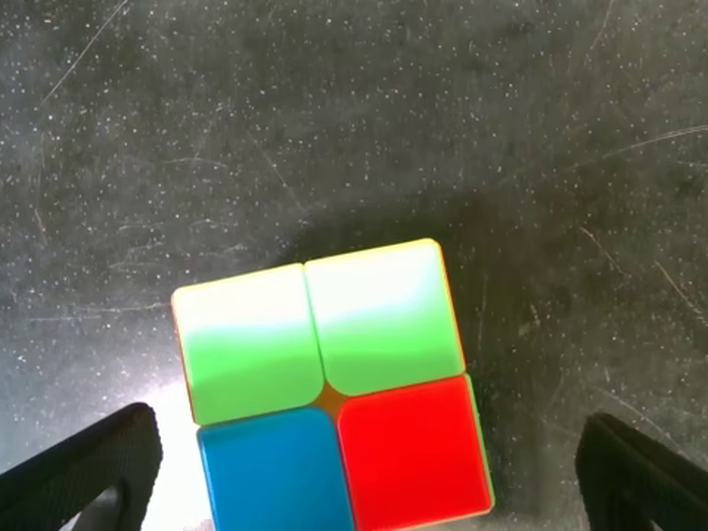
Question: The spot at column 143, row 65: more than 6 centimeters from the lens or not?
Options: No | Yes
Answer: Yes

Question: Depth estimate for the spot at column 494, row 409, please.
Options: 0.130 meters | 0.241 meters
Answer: 0.130 meters

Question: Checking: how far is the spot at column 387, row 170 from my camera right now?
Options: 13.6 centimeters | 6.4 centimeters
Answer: 13.6 centimeters

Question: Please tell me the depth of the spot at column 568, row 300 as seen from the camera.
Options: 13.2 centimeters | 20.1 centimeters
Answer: 13.2 centimeters

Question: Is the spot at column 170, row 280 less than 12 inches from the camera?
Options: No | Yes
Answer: Yes

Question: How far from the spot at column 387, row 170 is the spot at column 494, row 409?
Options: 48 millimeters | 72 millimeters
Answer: 72 millimeters

